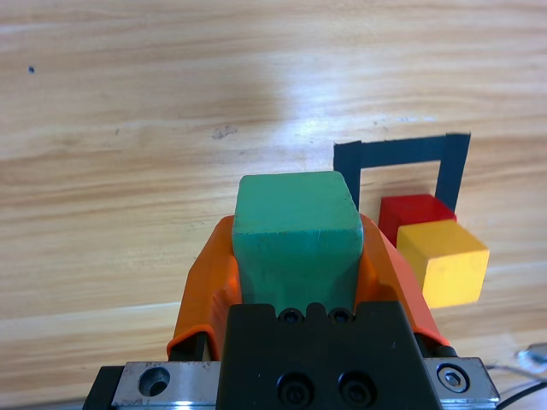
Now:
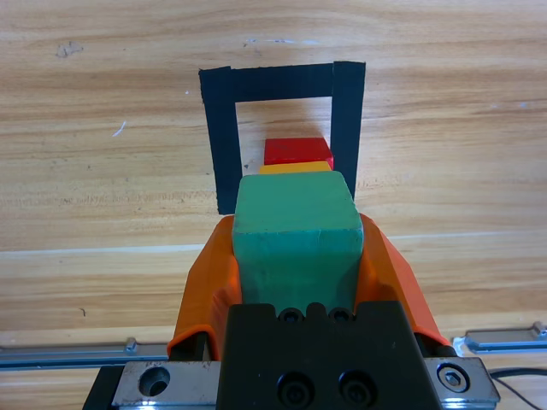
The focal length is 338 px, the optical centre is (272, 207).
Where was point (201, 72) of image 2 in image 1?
[336, 145]
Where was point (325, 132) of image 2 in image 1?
[431, 189]
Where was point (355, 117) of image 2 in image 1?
[457, 175]
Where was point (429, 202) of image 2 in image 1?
[509, 239]
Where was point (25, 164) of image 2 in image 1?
[164, 229]
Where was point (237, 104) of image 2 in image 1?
[362, 170]
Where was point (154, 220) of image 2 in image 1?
hidden
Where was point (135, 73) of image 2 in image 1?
[279, 148]
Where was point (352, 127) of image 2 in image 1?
[453, 184]
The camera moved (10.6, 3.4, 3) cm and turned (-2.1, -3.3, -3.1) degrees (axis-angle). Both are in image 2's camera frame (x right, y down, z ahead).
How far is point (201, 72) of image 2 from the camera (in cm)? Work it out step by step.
Same point in image 1: (336, 145)
Lens distortion: small
Corrected for the turn = (336, 145) rotated by (2.1, 3.3, 3.1) degrees = (361, 135)
Shift in x = 361 - 201 = 160 px
Pixels from centre = 361 - 272 = 89 px
Depth = (focal length * move right - pixels from centre * move ahead) / shift = (338 * 10.6 - 89 * 3) / 160 = (3582.8 - 267) / 160 = 3315.8 / 160 = 20.7 cm
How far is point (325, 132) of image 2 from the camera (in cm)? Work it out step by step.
Same point in image 1: (431, 189)
Lens distortion: small
Corrected for the turn = (431, 189) rotated by (2.1, 3.3, 3.1) degrees = (457, 185)
Shift in x = 457 - 325 = 132 px
Pixels from centre = 457 - 272 = 185 px
Depth = (focal length * move right - pixels from centre * move ahead) / shift = (338 * 10.6 - 185 * 3) / 132 = (3582.8 - 555) / 132 = 3027.8 / 132 = 22.9 cm
